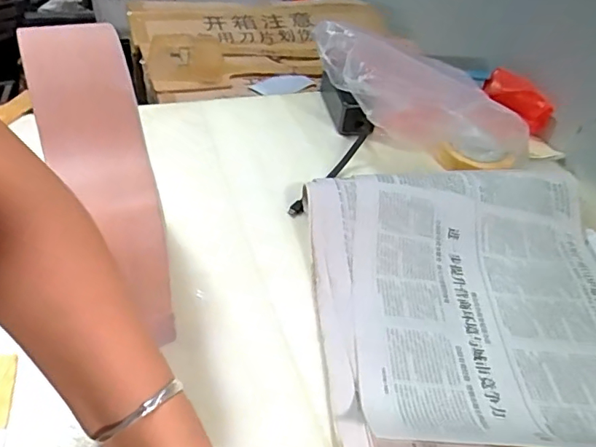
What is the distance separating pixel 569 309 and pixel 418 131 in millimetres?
267

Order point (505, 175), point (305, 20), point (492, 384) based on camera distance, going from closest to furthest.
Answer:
point (492, 384), point (505, 175), point (305, 20)

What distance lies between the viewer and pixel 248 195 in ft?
1.944

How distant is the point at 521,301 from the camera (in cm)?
51.4

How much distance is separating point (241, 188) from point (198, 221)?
7.3cm

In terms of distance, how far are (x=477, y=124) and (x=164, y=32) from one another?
0.628 m

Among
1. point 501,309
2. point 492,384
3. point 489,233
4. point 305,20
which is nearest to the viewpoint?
point 492,384

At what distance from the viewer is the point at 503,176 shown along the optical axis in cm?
61.4

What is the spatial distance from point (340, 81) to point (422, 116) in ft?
0.351

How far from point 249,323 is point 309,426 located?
0.106 metres

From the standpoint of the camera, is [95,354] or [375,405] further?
[375,405]

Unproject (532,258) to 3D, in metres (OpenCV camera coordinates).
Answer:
(0.254, 0.038, 0.552)

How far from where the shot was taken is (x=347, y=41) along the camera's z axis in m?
0.612

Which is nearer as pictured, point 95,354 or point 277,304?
point 95,354

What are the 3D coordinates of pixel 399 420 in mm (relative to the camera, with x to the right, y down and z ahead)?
(79, 154, 397)

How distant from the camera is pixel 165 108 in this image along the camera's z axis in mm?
734

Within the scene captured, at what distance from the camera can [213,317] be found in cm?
46.7

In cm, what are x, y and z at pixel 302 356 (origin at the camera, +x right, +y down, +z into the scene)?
(0.3, 11.5, 43.9)

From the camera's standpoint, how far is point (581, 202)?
0.607 meters

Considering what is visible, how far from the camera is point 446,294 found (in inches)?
19.93

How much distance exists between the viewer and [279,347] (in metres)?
0.443

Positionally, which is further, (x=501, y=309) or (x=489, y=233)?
(x=489, y=233)

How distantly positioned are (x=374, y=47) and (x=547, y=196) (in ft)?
0.895
